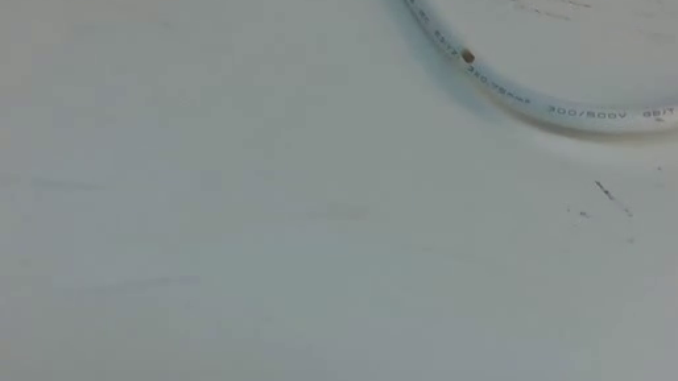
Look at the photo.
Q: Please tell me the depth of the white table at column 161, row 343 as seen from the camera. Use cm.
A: about 25.4 cm
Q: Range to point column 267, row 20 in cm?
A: about 34.6 cm
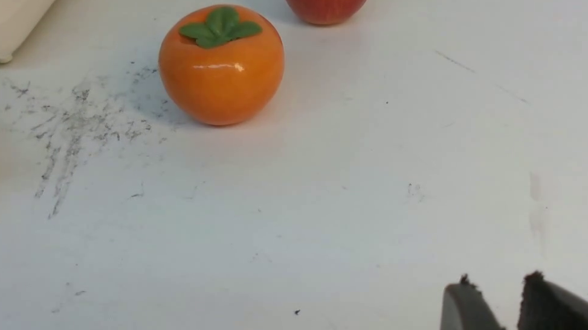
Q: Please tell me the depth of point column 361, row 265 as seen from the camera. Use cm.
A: about 27.9 cm
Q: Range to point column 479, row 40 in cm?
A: about 44.8 cm
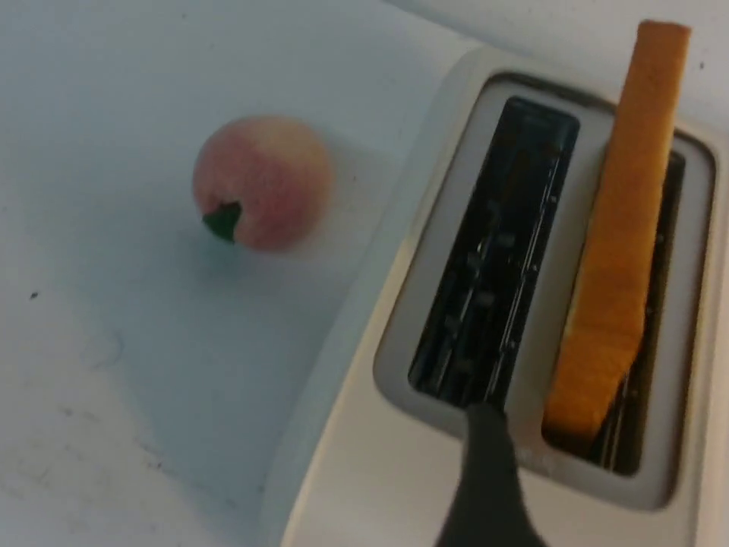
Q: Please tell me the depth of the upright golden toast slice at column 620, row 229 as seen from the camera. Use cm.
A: about 19.3 cm
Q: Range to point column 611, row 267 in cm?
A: about 18.8 cm
